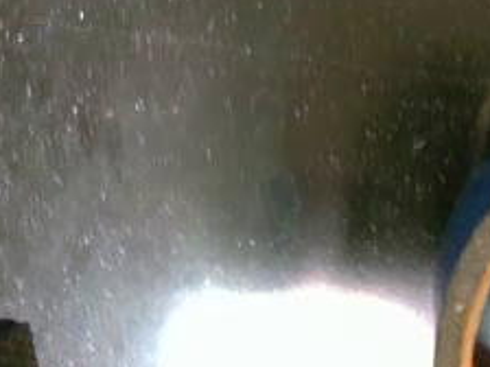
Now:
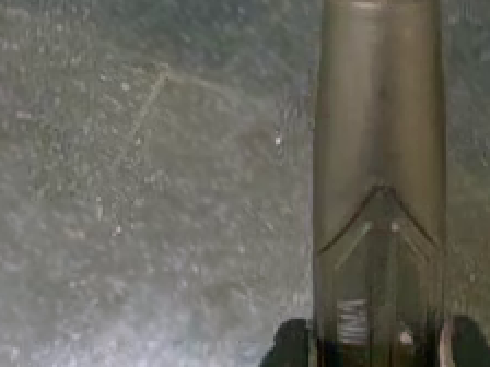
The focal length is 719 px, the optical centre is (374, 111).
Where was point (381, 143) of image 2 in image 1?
moved
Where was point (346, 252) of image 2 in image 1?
moved
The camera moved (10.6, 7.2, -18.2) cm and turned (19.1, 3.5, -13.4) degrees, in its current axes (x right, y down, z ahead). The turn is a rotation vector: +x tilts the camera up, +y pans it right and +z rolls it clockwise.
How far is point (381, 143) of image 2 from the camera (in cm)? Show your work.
In image 1: it moved, so can't triangulate
Depth: about 8.0 cm
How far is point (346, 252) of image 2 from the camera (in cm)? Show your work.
In image 1: it moved, so can't triangulate
Depth: about 8.3 cm
